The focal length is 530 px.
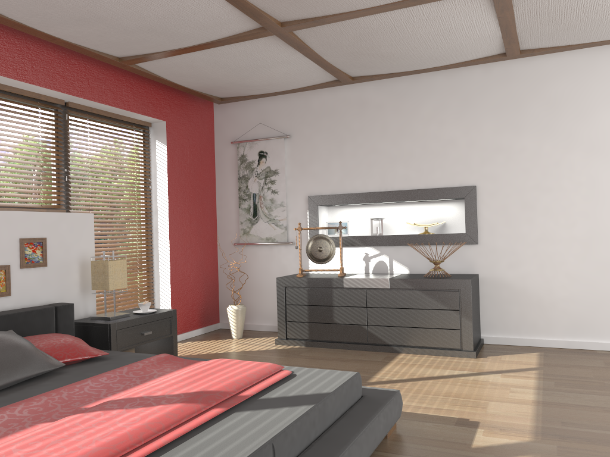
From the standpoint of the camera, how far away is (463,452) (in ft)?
7.72

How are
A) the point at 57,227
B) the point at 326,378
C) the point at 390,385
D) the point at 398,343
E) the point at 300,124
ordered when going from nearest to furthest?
1. the point at 326,378
2. the point at 390,385
3. the point at 57,227
4. the point at 398,343
5. the point at 300,124

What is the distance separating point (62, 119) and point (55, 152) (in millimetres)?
283

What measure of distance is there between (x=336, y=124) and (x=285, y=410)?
11.7 ft

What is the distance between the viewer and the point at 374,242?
195 inches

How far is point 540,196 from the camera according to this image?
4387mm

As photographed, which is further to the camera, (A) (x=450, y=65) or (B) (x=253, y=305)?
(B) (x=253, y=305)

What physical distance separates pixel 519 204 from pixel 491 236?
0.35 metres

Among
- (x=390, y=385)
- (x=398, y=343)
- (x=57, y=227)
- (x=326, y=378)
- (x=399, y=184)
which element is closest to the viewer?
(x=326, y=378)

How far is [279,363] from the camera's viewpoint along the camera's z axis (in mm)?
4067

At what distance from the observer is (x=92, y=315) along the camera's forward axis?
4.00 metres

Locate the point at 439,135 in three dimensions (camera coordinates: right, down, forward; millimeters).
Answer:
(1202, -829, 4729)

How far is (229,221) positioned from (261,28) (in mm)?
2520

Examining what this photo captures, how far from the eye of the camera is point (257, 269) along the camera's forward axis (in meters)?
5.52

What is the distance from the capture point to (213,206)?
5.68m

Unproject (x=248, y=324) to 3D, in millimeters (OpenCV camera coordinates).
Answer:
(-597, 1009, 5541)

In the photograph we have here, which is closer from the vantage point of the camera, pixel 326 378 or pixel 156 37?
pixel 326 378

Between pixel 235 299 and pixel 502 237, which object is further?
pixel 235 299

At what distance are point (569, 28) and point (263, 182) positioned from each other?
3035 millimetres

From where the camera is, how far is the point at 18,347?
103 inches

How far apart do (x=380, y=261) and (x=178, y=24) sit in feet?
9.00

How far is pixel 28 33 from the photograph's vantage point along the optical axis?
3449mm

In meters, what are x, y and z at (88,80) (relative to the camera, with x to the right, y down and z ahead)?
(-1.71, -1.17, 4.17)
